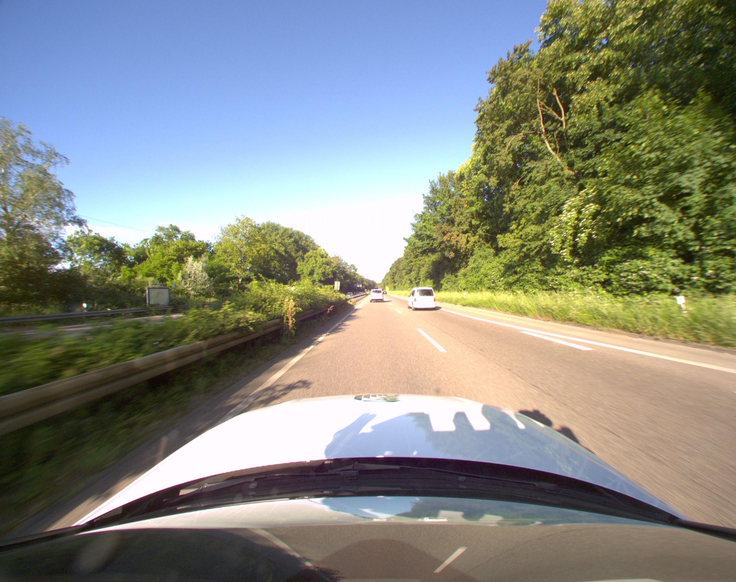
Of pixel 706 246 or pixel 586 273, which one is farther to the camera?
pixel 586 273

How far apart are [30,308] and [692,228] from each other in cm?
3413

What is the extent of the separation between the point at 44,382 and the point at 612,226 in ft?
59.8

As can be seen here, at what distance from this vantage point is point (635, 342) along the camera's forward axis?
757 centimetres

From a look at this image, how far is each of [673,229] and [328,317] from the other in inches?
588

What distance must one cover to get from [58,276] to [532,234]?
32.5 m

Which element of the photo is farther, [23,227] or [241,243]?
[241,243]

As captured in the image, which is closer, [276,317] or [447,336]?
[276,317]

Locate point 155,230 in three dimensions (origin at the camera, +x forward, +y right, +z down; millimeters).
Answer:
(56625, -44692, -11945)

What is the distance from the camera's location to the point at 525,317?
14857 mm

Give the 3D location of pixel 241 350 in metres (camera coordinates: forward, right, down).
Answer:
(6.34, -3.03, 1.39)

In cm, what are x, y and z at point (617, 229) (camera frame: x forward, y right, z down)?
(1561, 1386, -335)

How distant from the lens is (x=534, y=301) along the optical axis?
15771 mm

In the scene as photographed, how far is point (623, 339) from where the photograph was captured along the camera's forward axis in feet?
25.9

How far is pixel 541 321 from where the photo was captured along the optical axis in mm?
12475

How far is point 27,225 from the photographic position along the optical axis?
17.9 meters

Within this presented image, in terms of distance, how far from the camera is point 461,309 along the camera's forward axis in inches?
803

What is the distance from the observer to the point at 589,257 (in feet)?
47.9

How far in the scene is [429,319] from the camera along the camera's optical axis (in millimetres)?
14104

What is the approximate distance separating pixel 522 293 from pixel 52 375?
20020mm

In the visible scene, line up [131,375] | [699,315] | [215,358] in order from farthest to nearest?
[699,315], [215,358], [131,375]

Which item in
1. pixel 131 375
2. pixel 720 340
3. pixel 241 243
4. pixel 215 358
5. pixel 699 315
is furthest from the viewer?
pixel 241 243

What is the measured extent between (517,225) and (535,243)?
5.24 metres
